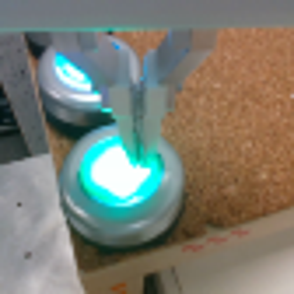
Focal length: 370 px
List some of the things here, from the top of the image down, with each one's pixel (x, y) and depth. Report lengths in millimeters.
round silver push light: [68, 96], 219 mm
round silver push light: [113, 201], 182 mm

